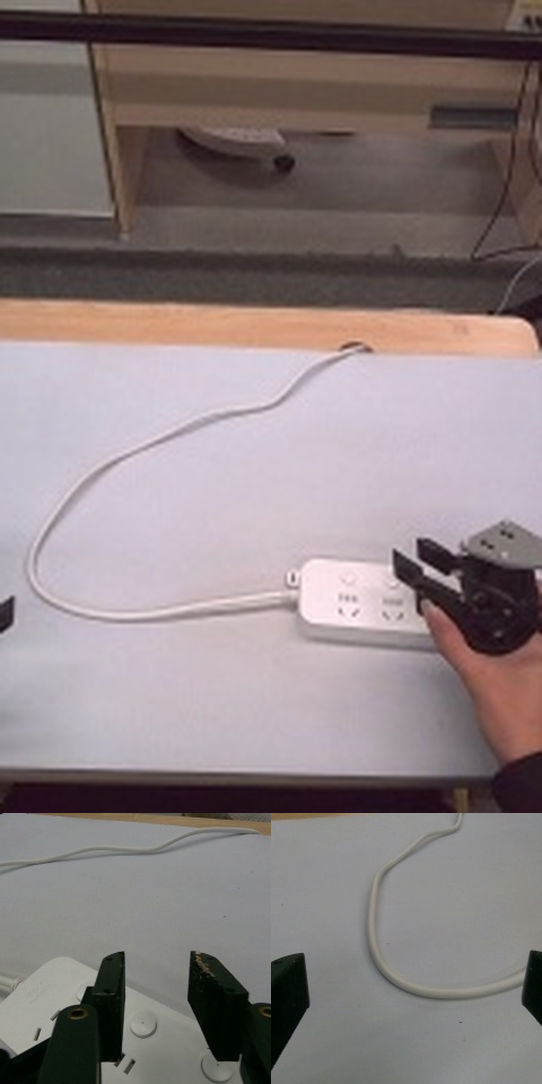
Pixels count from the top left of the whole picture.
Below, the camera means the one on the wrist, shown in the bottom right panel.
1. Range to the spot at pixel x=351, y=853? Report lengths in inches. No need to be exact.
13 in or so.
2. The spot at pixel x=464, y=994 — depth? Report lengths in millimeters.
The camera is 193 mm from the spot at pixel x=464, y=994.
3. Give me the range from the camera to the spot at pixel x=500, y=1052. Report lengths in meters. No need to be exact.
Roughly 0.17 m from the viewpoint.
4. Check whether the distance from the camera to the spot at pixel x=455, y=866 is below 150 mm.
nope
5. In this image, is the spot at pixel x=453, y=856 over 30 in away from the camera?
nope
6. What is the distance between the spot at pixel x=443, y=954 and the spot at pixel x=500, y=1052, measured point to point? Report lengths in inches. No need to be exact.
About 4 in, straight-line.
